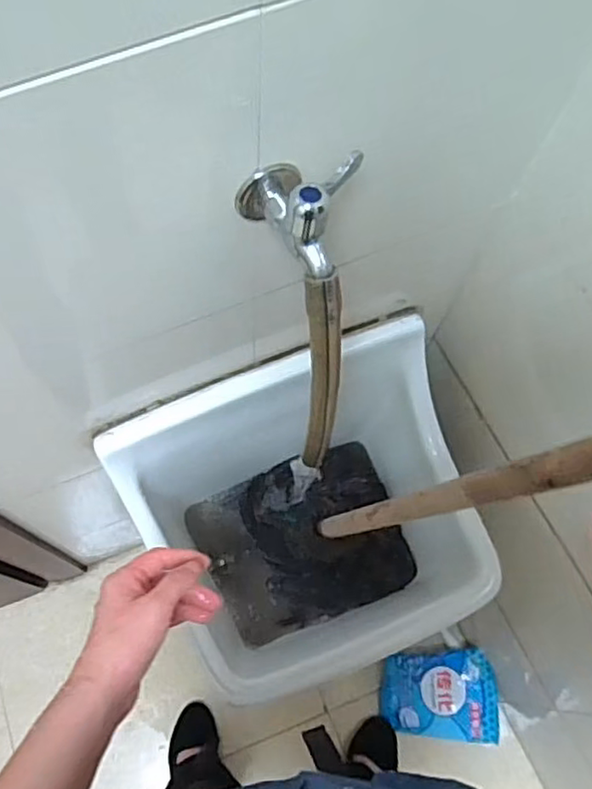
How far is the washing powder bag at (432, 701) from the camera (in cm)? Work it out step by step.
Edge pixels: (379, 696), (499, 697)
Real span ~ 23.4 cm
Span in pixels = sqrt((499 - 379)**2 + (697 - 696)**2) = 120 px
Focal length ~ 630 px
Depth = focal length * real span / span in pixels = 630 * 23.4 / 120 = 122.8 cm
